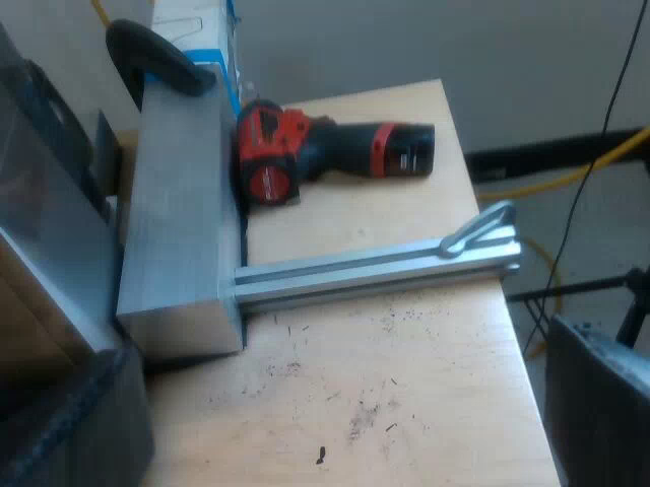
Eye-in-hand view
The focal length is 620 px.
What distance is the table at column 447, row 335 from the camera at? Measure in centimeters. Roughly 52 cm from the viewpoint.
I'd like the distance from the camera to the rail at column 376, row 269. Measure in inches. 21 in.
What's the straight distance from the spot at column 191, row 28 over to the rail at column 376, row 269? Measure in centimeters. Somewhere around 37 cm.
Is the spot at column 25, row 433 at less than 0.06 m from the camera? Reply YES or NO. NO.
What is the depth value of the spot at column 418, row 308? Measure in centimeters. The camera is 53 cm from the spot at column 418, row 308.
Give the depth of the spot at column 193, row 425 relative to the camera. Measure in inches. Estimated at 19 in.
